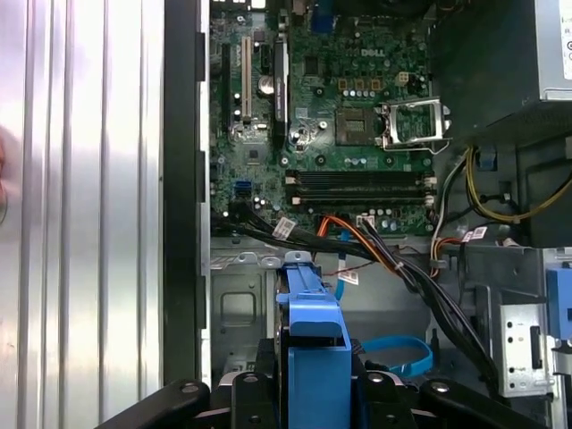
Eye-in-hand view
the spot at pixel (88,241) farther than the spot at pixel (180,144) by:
162 millimeters
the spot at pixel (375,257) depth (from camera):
324 millimeters
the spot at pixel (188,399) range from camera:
101 millimeters
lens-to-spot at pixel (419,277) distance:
318 millimeters
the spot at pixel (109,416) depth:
365 millimeters
